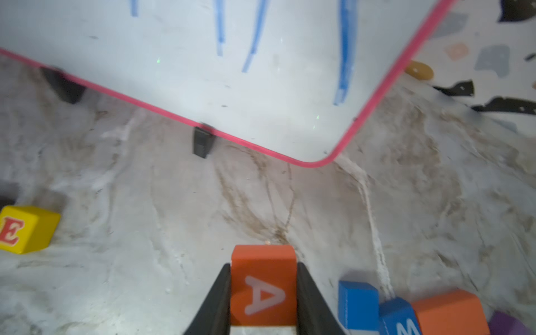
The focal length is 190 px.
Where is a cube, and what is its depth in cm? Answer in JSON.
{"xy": [358, 294], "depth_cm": 15.9}
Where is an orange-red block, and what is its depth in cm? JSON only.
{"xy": [451, 313], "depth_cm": 16.2}
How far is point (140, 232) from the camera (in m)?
0.171
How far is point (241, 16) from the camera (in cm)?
10.3
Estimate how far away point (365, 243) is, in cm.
18.1
